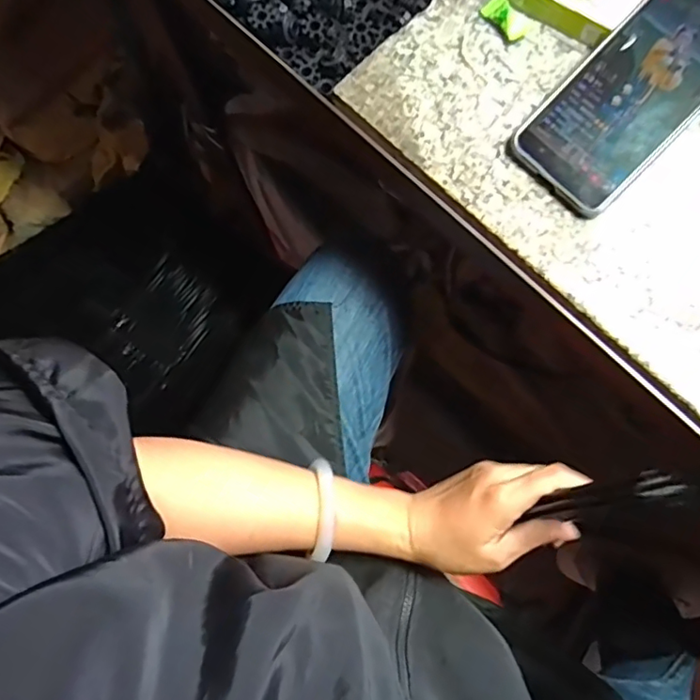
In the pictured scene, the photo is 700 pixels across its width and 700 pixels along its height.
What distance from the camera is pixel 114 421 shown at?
10.61 inches

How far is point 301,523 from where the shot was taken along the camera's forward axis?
352 millimetres

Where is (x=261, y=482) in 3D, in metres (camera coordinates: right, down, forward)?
(-0.055, 0.084, 0.348)

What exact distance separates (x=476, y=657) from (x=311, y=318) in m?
0.301

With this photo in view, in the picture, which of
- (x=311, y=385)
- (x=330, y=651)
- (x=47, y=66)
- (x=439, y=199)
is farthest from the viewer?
(x=47, y=66)

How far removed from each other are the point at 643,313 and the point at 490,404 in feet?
2.128

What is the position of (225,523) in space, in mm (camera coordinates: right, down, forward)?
(-74, 104, 330)

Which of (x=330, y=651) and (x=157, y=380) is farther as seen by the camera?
(x=157, y=380)

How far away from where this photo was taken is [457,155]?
365mm

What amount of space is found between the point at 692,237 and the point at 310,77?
0.914ft

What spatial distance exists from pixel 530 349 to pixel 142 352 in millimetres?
684

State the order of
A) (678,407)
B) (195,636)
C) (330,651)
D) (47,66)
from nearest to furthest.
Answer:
(195,636), (330,651), (678,407), (47,66)

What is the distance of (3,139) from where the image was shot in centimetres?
103.5

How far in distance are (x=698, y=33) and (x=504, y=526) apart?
1.088ft

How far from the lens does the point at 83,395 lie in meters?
0.268

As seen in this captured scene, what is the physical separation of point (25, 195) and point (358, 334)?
3.115 feet

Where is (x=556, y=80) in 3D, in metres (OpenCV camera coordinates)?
(0.140, -0.182, 0.374)

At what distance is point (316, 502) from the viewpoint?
0.359 m

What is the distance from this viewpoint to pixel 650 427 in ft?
2.556

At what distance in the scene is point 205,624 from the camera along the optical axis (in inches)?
8.64

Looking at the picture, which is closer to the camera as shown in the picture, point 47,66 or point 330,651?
point 330,651

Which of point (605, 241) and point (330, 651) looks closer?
point (330, 651)

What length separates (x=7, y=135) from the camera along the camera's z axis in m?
1.031
